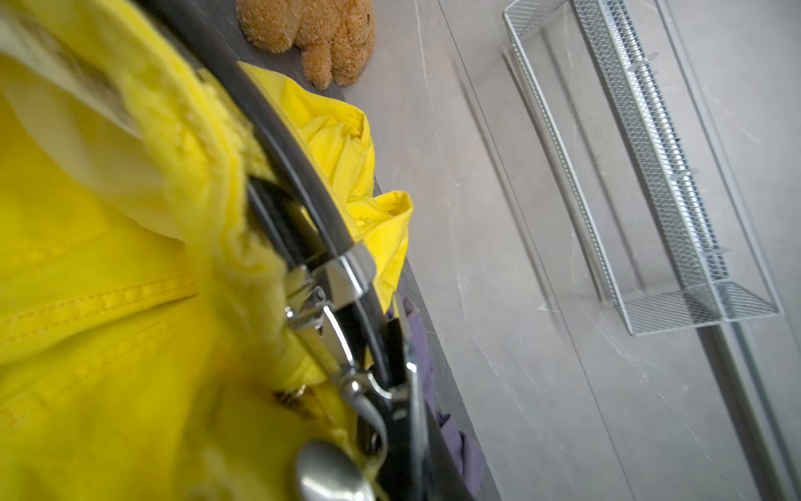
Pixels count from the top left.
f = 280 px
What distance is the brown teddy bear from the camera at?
46.4 cm
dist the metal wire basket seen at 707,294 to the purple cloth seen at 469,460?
38.9 cm
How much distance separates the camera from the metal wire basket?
38.2 cm
